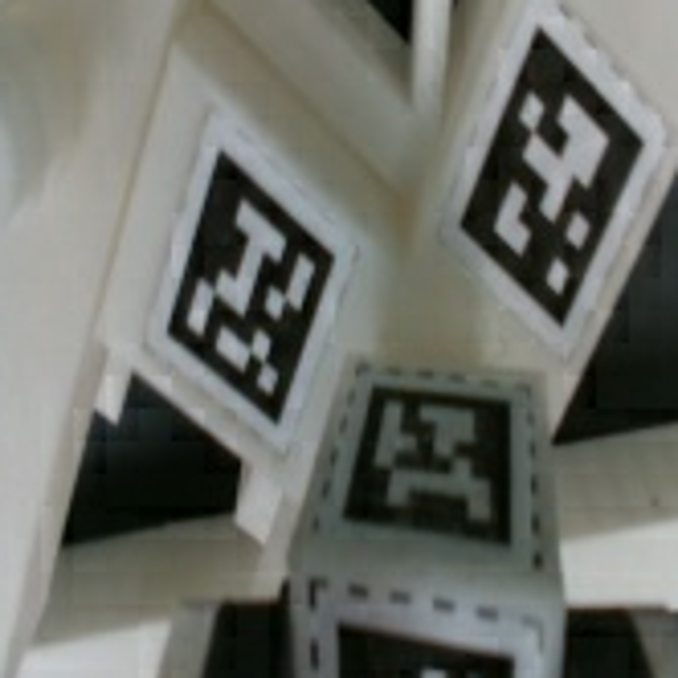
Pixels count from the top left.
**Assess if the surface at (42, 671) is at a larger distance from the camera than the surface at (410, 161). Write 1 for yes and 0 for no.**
1

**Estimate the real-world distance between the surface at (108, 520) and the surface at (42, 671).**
3.4 centimeters

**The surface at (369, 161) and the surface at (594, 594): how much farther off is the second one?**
9.5 centimeters

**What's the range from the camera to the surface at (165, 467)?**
22.4 centimeters

